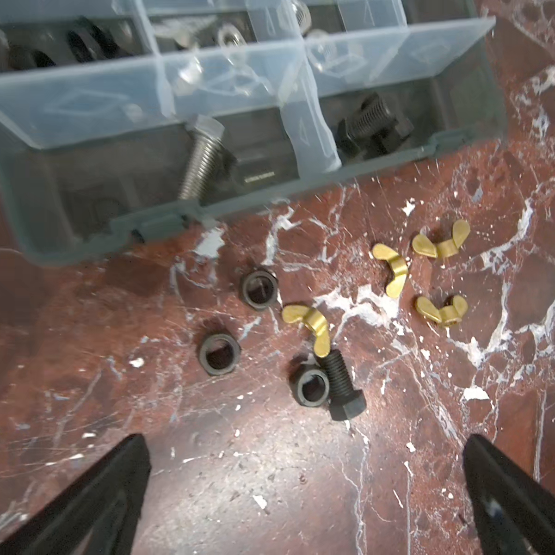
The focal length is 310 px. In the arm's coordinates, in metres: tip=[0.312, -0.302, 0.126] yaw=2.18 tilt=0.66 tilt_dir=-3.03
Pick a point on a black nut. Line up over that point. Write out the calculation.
Black nut: pixel (219, 348)
Spot straight below the gripper: (244, 379)
Offset right in the picture ≈ -0.016 m
Offset up in the picture ≈ 0.019 m
Picture right, in the arm's axes = (cos(yaw), sin(yaw)) = (cos(2.18), sin(2.18)) = (-0.572, 0.820)
Picture up, in the arm's axes = (-sin(yaw), cos(yaw)) = (-0.820, -0.572)
Move = offset right × picture right + offset up × picture up = -0.016 × (-0.572, 0.820) + 0.019 × (-0.820, -0.572) = (-0.006, -0.024) m
Goal = tip + move = (0.312, -0.302) + (-0.006, -0.024) = (0.306, -0.326) m
Length of the move = √((-0.006)² + (-0.024)²) = 0.025 m
Lined up already (within 0.02 m)? 0.025 ≥ 0.02, so no
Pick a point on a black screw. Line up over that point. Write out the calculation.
Black screw: pixel (346, 397)
Spot straight below the gripper: (244, 379)
Offset right in the picture ≈ 0.064 m
Offset up in the picture ≈ -0.013 m
Picture right, in the arm's axes = (cos(yaw), sin(yaw)) = (cos(2.18), sin(2.18)) = (-0.572, 0.820)
Picture up, in the arm's axes = (-sin(yaw), cos(yaw)) = (-0.820, -0.572)
Move = offset right × picture right + offset up × picture up = 0.064 × (-0.572, 0.820) + (-0.013) × (-0.820, -0.572) = (-0.026, 0.060) m
Goal = tip + move = (0.312, -0.302) + (-0.026, 0.060) = (0.286, -0.242) m
Length of the move = √((-0.026)² + 0.060²) = 0.065 m
Lined up already (within 0.02 m)? 0.065 ≥ 0.02, so no
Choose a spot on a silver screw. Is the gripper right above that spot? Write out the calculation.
Silver screw: pixel (207, 130)
Spot straight below the gripper: (244, 379)
Offset right in the picture ≈ -0.027 m
Offset up in the picture ≈ 0.137 m
Picture right, in the arm's axes = (cos(yaw), sin(yaw)) = (cos(2.18), sin(2.18)) = (-0.572, 0.820)
Picture up, in the arm's axes = (-sin(yaw), cos(yaw)) = (-0.820, -0.572)
Move = offset right × picture right + offset up × picture up = -0.027 × (-0.572, 0.820) + 0.137 × (-0.820, -0.572) = (-0.097, -0.101) m
Goal = tip + move = (0.312, -0.302) + (-0.097, -0.101) = (0.215, -0.403) m
Length of the move = √((-0.097)² + (-0.101)²) = 0.140 m
Lined up (within 0.02 m)? 0.140 ≥ 0.02, so no
